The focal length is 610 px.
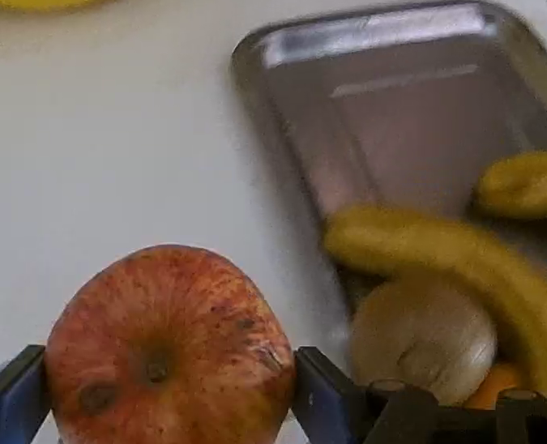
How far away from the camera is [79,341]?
125 millimetres

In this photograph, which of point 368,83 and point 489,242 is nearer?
point 489,242

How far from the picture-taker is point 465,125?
333 millimetres

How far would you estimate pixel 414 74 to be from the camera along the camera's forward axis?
0.353 m

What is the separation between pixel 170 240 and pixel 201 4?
0.188m

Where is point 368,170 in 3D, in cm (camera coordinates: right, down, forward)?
(5.0, -2.6, 31.1)

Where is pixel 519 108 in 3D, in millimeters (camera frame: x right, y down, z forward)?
(153, -68, 343)

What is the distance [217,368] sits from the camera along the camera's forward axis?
0.120 meters

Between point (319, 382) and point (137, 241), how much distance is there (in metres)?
0.175

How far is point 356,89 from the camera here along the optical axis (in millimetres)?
343

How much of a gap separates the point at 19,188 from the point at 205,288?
0.195m

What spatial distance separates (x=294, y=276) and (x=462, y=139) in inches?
5.22

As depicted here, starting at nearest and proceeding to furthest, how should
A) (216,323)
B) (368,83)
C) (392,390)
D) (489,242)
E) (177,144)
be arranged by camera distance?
(392,390)
(216,323)
(489,242)
(177,144)
(368,83)

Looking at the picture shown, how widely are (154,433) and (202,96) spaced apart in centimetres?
24.6

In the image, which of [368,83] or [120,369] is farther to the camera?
[368,83]

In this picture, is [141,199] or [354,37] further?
[354,37]

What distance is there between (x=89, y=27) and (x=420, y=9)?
215mm

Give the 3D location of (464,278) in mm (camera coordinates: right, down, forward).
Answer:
(81, 23, 243)

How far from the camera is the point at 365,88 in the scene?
34.4cm

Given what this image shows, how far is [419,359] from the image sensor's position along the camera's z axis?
19.9 cm

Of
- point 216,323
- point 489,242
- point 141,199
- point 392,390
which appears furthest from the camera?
point 141,199

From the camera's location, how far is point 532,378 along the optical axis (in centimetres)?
21.0

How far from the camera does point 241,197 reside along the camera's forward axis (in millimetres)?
295
